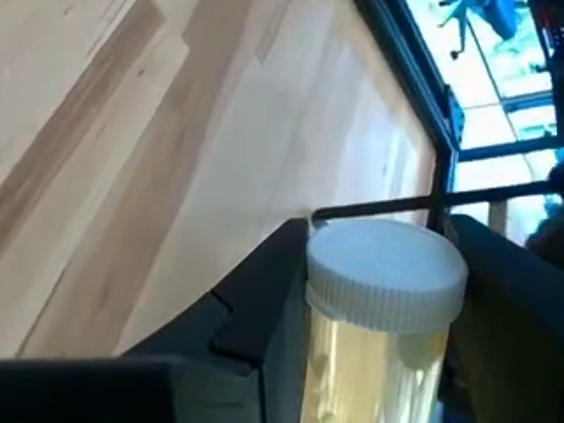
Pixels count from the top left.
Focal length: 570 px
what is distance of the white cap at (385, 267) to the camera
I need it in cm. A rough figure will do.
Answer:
approx. 9 cm
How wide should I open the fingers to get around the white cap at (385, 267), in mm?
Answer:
approx. 24 mm
